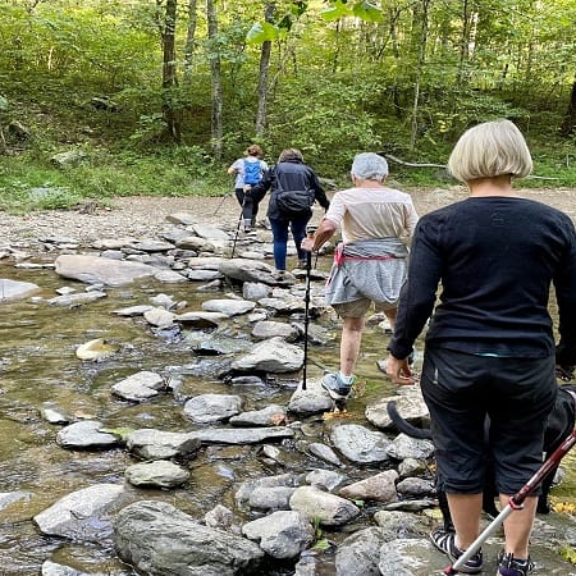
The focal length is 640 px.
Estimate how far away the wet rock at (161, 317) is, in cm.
759.8
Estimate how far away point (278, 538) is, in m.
3.410
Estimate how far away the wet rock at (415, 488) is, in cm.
401.6
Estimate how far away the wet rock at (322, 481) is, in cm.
416.4
